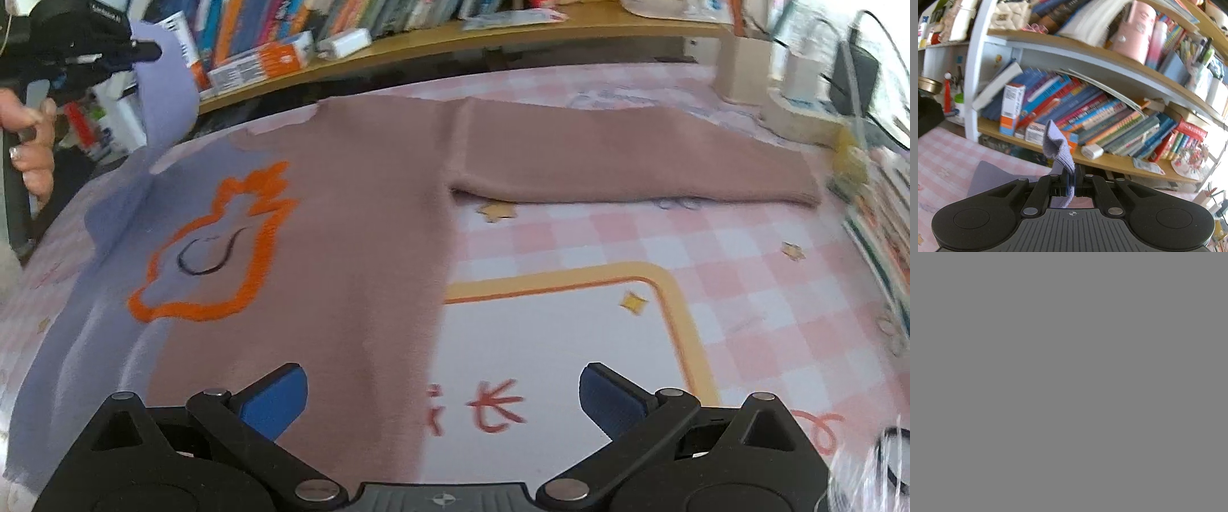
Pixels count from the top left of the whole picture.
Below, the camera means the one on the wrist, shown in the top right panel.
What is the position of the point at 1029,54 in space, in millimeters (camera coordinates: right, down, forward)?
(-182, -332, 520)

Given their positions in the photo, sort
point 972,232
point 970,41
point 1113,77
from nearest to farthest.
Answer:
point 972,232
point 970,41
point 1113,77

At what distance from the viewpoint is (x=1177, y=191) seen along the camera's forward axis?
1.398ft

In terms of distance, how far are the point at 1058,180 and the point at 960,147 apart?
15.17 inches

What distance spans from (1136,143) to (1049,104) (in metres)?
0.304

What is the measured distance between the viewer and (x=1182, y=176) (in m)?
0.442

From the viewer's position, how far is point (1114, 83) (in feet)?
1.738

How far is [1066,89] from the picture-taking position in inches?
15.35

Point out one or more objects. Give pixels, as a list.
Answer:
- lavender sleeve cuff (1057, 147)

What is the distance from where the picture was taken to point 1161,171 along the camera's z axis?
424 millimetres

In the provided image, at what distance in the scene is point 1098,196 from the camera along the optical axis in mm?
72

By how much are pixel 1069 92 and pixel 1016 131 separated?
189mm

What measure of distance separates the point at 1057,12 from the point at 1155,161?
0.575 m

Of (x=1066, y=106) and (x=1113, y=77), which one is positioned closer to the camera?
(x=1066, y=106)

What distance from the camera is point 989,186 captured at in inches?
9.83

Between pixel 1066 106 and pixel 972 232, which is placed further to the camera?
pixel 1066 106

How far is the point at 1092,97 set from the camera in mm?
388

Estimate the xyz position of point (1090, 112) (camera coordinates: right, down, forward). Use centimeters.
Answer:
(4.6, -6.0, 40.1)
